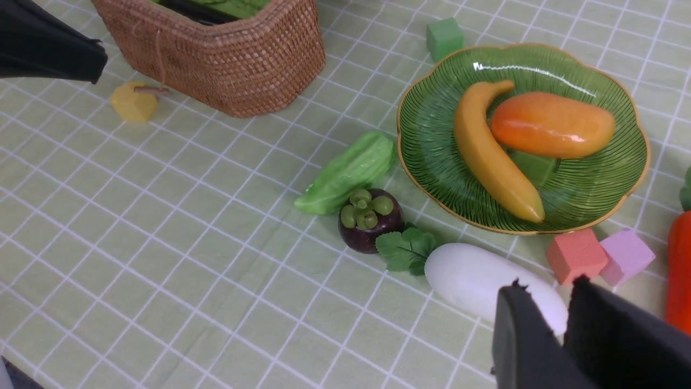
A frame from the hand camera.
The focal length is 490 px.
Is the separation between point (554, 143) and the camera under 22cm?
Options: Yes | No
No
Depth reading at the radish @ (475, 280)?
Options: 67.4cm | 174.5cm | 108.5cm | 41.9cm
41.9cm
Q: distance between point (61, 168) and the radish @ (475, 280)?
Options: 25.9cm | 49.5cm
49.5cm
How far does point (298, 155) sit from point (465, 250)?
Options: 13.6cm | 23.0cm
23.0cm
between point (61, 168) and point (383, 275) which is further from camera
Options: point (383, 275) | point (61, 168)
point (61, 168)
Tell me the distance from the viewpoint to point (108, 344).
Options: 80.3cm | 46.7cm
46.7cm
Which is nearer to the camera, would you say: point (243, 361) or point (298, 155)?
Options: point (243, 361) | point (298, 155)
point (243, 361)
